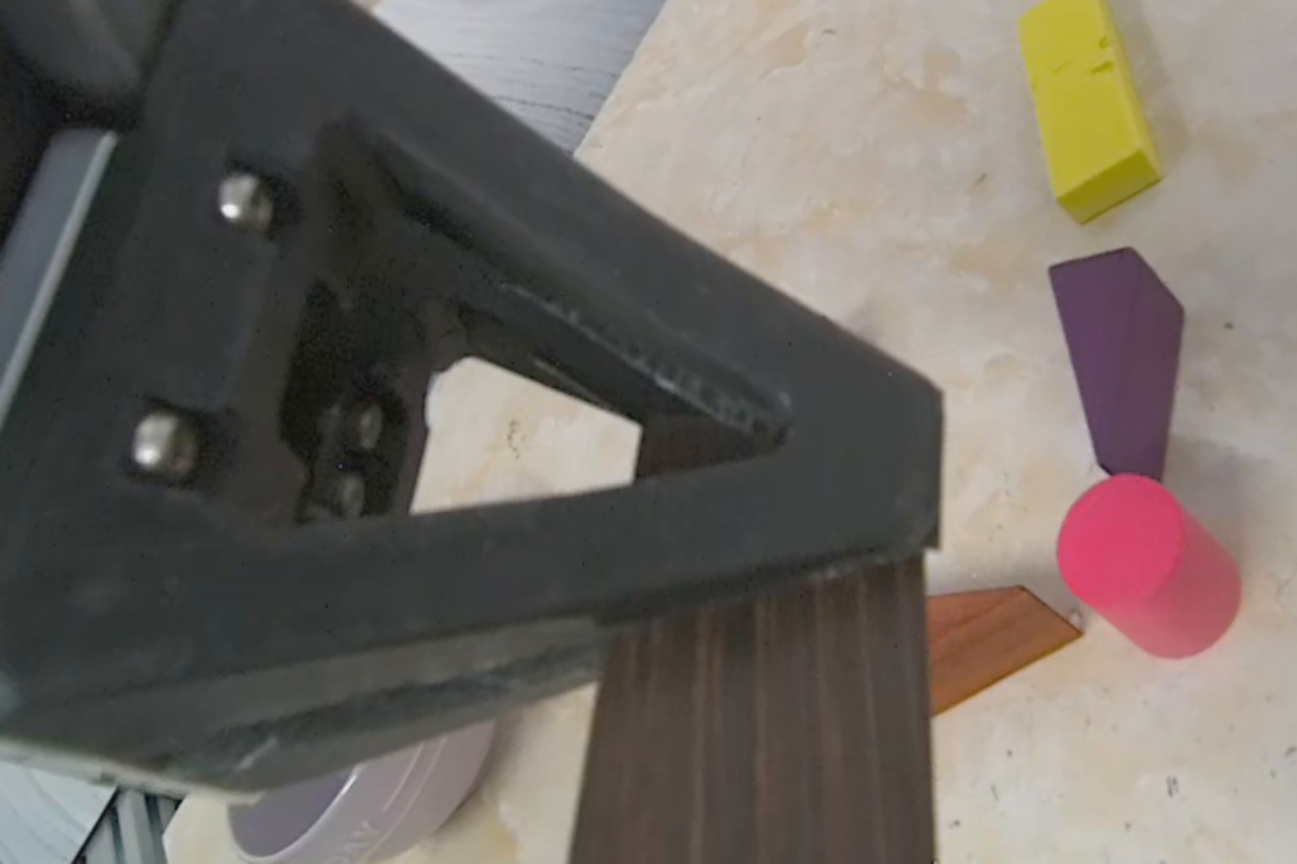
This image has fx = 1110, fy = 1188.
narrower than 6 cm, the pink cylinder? yes
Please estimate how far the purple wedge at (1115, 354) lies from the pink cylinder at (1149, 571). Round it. approximately 6 cm
